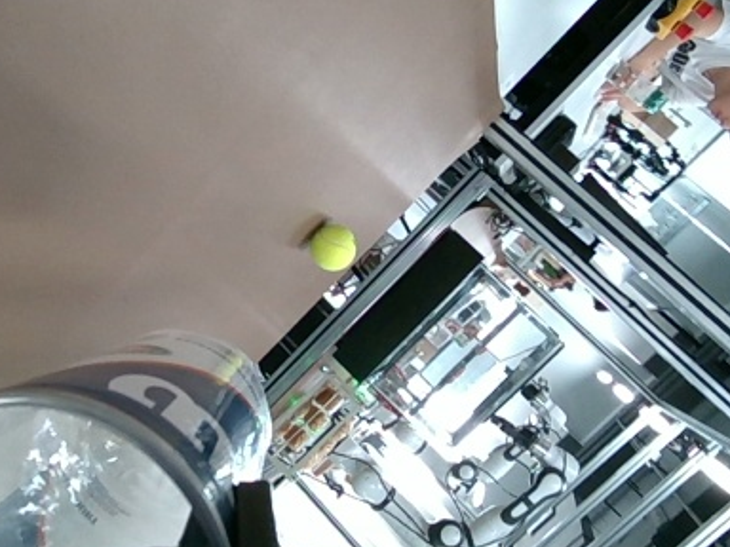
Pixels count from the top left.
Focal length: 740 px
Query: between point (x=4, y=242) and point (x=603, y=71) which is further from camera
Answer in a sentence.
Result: When point (x=4, y=242) and point (x=603, y=71) are compared by camera distance, the farther is point (x=603, y=71).
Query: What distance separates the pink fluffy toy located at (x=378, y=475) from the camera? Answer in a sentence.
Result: I can't answer that: there isn't a pink fluffy toy in the photo.
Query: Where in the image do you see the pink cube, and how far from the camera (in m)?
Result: The camera can't see the pink cube from here.
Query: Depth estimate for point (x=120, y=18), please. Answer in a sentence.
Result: The range from the camera to point (x=120, y=18) is 0.414 m.
